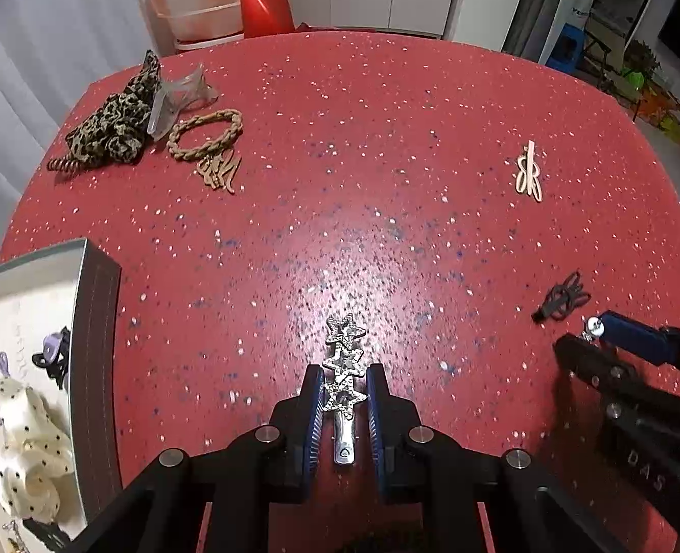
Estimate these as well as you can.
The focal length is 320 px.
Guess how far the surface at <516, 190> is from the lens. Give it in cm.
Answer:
Close to 18.3 cm.
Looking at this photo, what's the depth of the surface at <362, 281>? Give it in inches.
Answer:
Maybe 6.1 in.
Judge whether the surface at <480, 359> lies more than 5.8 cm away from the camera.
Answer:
yes
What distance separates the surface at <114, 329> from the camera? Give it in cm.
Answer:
Its depth is about 14.4 cm.
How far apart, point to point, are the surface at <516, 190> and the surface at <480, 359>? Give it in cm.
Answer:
My estimate is 11.8 cm.
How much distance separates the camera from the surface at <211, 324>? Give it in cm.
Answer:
The camera is 14.5 cm from the surface at <211, 324>.
